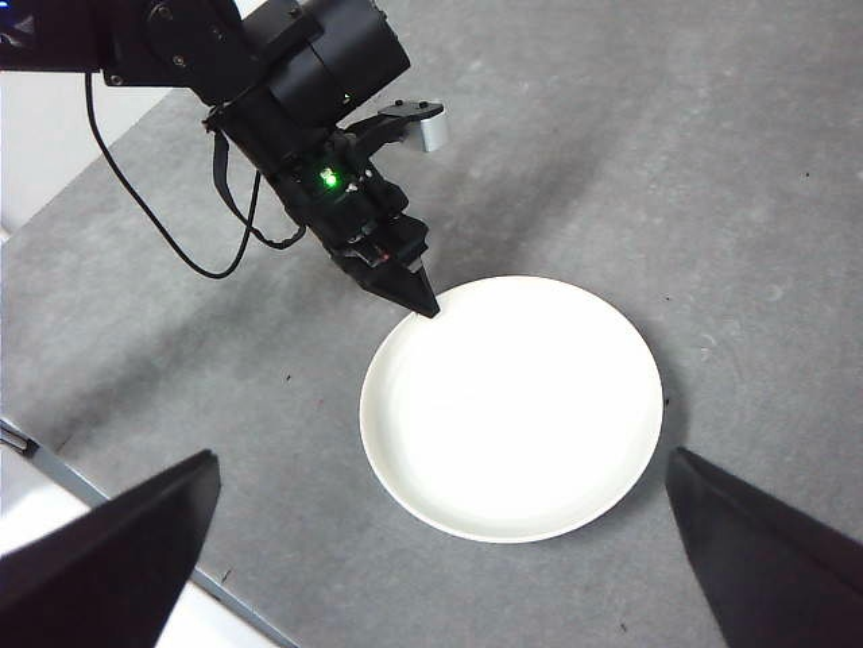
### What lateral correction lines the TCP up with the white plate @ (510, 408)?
right: 4.9 centimetres

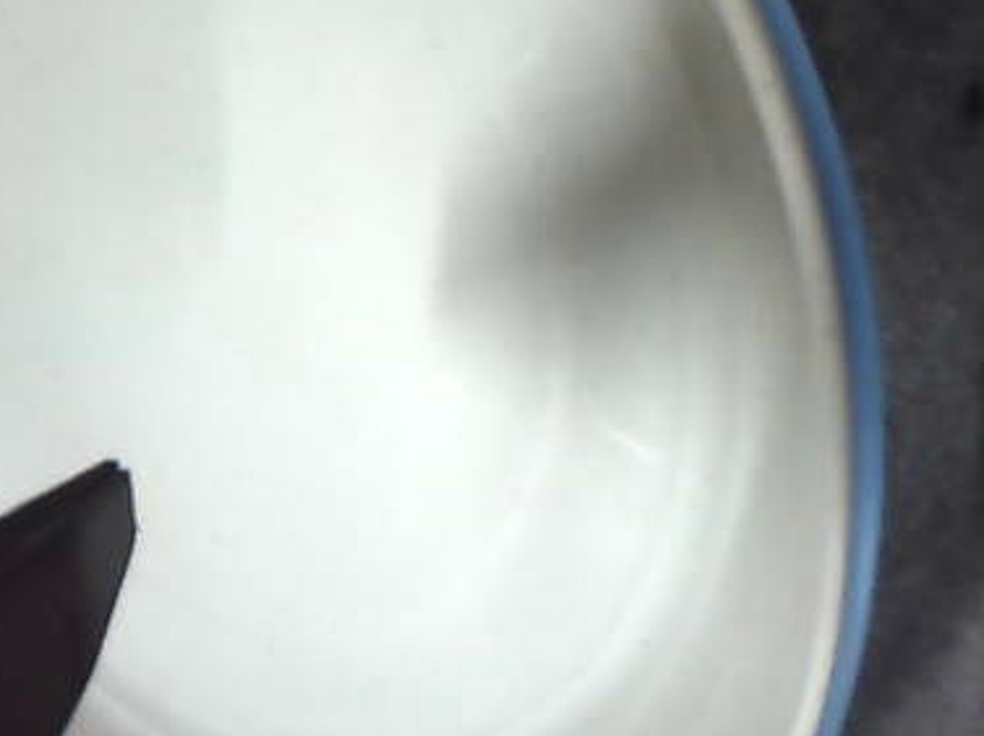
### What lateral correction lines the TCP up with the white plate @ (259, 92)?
left: 4.4 centimetres

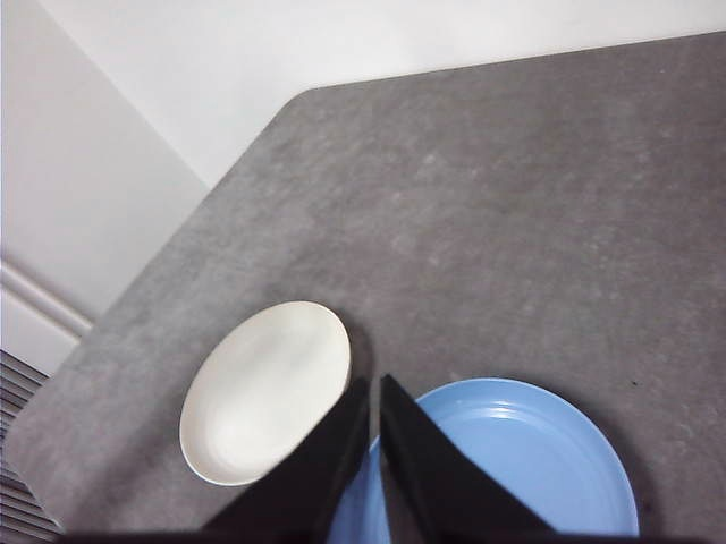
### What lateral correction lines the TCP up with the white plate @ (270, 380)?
left: 10.8 centimetres

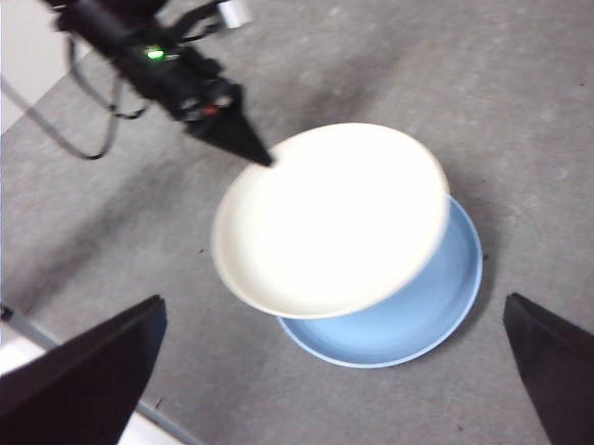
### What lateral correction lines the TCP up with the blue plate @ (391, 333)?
right: 4.9 centimetres

